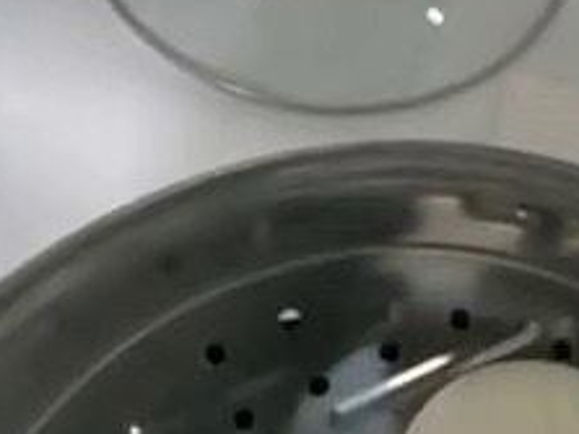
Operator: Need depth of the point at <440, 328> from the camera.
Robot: It's roughly 269 millimeters from the lens.
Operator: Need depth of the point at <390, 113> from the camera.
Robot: It's roughly 462 millimeters from the lens.
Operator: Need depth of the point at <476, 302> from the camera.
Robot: It's roughly 270 millimeters from the lens.
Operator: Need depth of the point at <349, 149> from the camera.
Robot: It's roughly 213 millimeters from the lens.
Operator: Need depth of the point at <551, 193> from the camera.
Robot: It's roughly 214 millimeters from the lens.
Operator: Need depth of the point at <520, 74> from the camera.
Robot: It's roughly 464 millimeters from the lens.
